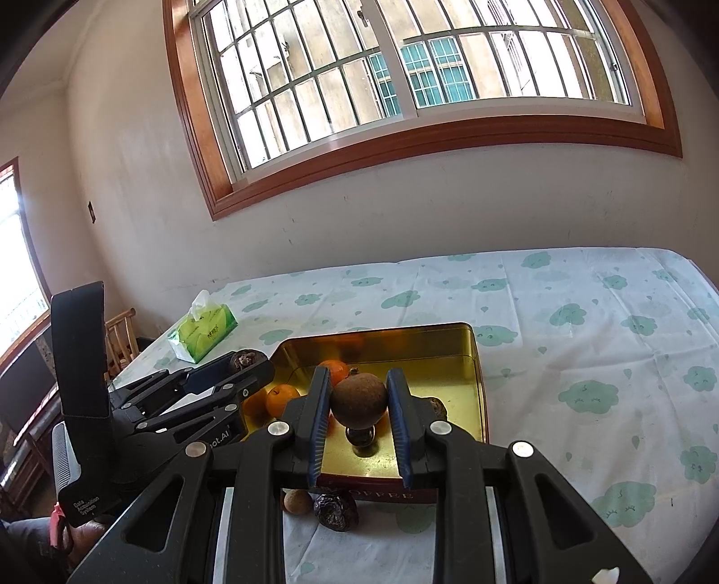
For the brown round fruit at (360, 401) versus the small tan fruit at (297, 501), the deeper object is the small tan fruit.
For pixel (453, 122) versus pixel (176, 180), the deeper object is pixel (176, 180).
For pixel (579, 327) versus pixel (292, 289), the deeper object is pixel (292, 289).
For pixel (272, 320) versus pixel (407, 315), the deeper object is pixel (272, 320).
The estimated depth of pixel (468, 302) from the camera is 40.4 centimetres.
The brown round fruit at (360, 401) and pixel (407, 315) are 32.7 centimetres apart.
